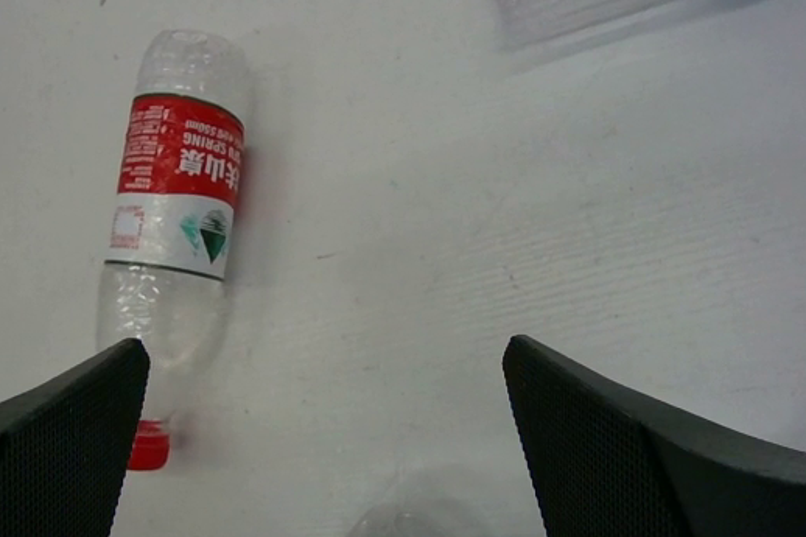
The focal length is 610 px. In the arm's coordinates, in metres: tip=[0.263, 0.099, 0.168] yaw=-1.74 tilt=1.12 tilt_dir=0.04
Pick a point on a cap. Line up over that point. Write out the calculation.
Cap: at (151, 445)
Spot straight below the gripper: (458, 365)
Gap right in the image ~ -0.146 m
Gap up in the image ~ -0.040 m
Image right, in the arm's axes = (cos(yaw), sin(yaw)) = (cos(-1.74), sin(-1.74)) = (-0.168, -0.986)
Image up, in the arm's axes = (-sin(yaw), cos(yaw)) = (0.986, -0.168)
Move = gap right * image right + gap up * image up = -0.146 * (-0.168, -0.986) + (-0.040) * (0.986, -0.168) = (-0.015, 0.151) m
New position = tip + move = (0.263, 0.099) + (-0.015, 0.151) = (0.248, 0.250) m
Length of the move = sqrt((-0.015)**2 + 0.151**2) = 0.152 m
Lined up before the move (within 0.02 m)? 0.152 >= 0.02, so no
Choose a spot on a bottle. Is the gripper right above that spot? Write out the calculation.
Bottle: at (161, 296)
Spot straight below the gripper: (458, 365)
Gap right in the image ~ -0.132 m
Gap up in the image ~ 0.032 m
Image right, in the arm's axes = (cos(yaw), sin(yaw)) = (cos(-1.74), sin(-1.74)) = (-0.168, -0.986)
Image up, in the arm's axes = (-sin(yaw), cos(yaw)) = (0.986, -0.168)
Move = gap right * image right + gap up * image up = -0.132 * (-0.168, -0.986) + 0.032 * (0.986, -0.168) = (0.054, 0.125) m
New position = tip + move = (0.263, 0.099) + (0.054, 0.125) = (0.317, 0.224) m
Length of the move = sqrt(0.054**2 + 0.125**2) = 0.136 m
Lined up (within 0.02 m)? 0.136 >= 0.02, so no
